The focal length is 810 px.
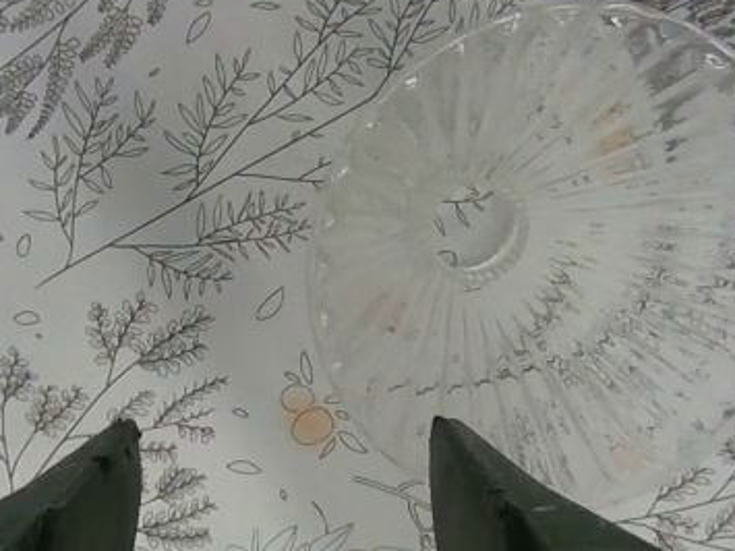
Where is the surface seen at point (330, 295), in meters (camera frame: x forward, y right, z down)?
(0.231, -0.011, 0.006)

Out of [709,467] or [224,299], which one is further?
[709,467]

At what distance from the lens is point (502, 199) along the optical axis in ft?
0.76

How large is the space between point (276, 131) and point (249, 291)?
4.4cm

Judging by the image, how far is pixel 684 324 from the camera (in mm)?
246

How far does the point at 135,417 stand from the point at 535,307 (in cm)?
12.0

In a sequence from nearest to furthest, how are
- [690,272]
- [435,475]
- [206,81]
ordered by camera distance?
[435,475]
[206,81]
[690,272]

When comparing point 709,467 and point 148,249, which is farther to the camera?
point 709,467

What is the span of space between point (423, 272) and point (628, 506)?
0.332ft

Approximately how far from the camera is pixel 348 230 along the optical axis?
8.96 inches

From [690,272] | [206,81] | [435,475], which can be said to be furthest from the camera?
[690,272]

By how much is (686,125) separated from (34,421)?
20.1cm

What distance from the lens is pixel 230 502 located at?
240mm

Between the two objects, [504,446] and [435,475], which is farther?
[504,446]

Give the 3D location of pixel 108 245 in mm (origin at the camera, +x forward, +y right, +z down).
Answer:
(220, -72, -8)

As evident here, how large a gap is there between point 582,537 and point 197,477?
166 millimetres

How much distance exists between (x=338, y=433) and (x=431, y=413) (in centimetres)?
2.8

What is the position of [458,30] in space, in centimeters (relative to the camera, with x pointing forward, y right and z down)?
(22.1, 2.3, -6.4)

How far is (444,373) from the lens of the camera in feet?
0.79

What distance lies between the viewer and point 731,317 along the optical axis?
24.7 cm

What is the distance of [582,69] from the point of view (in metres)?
0.22

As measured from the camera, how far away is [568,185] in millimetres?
232

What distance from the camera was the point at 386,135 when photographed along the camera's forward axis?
22.4cm
